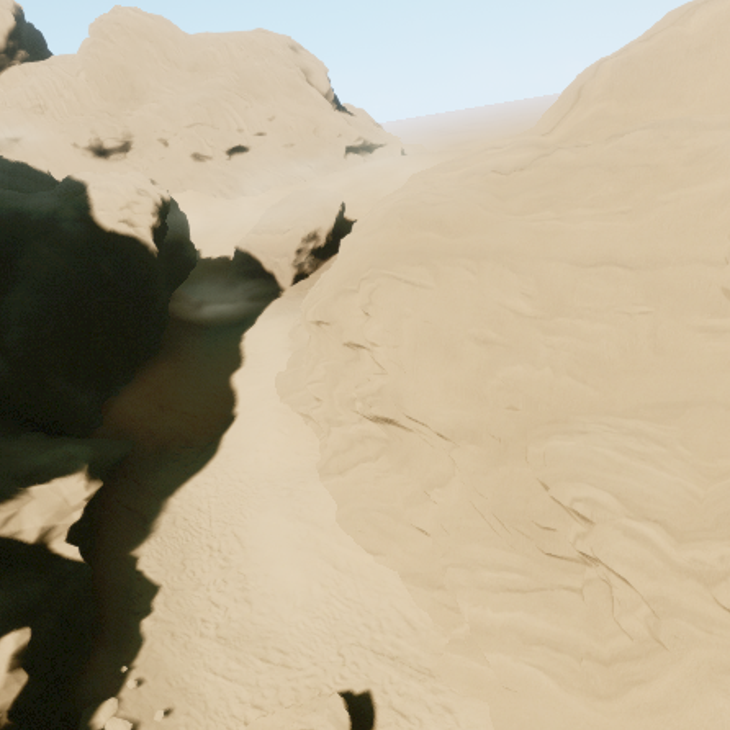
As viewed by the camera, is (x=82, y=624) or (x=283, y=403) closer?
(x=82, y=624)

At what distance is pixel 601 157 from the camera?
1696 centimetres

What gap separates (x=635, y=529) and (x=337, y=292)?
11694 mm

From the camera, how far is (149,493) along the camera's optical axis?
23394 mm

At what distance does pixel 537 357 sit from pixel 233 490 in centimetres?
1460

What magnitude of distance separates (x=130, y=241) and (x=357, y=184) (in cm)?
3241

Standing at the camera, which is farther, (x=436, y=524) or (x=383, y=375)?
(x=383, y=375)

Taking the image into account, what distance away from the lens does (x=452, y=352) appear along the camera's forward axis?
52.9 ft

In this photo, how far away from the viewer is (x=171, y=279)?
116ft

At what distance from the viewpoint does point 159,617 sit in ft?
57.5

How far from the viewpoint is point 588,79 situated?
62.3ft

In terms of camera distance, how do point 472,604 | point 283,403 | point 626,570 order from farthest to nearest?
point 283,403
point 472,604
point 626,570

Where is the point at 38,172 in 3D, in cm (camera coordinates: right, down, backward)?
(-2897, -1705, -4332)

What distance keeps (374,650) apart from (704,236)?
14654mm

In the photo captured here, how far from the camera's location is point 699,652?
1087cm

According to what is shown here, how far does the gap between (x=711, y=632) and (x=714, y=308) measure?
7.51 m

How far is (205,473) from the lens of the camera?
80.7ft

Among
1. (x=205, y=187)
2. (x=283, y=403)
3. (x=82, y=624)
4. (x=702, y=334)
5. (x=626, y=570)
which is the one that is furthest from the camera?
(x=205, y=187)

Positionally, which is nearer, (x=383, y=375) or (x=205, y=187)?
(x=383, y=375)

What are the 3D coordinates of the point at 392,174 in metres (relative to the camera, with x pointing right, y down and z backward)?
(2.65, -20.66, -57.26)

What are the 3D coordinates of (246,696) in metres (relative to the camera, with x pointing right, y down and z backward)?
(-3.52, 9.68, -15.07)

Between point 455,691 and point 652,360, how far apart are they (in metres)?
10.2

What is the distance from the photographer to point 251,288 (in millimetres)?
43476
